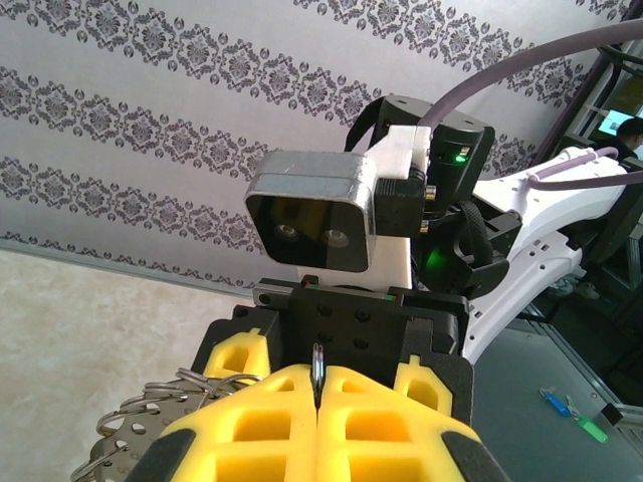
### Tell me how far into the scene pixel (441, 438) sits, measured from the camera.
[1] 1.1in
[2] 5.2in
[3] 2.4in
[3] 2.4in

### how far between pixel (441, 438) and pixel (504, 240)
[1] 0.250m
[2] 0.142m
[1] 0.250m

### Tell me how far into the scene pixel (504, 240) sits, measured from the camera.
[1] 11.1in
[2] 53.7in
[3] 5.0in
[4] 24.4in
[1] 11.1in

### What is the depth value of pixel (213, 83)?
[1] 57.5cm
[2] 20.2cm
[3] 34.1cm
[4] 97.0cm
[1] 57.5cm

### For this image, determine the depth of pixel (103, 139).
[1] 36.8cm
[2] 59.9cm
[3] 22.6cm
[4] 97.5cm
[2] 59.9cm

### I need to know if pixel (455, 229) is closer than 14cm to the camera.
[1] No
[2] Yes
[1] No

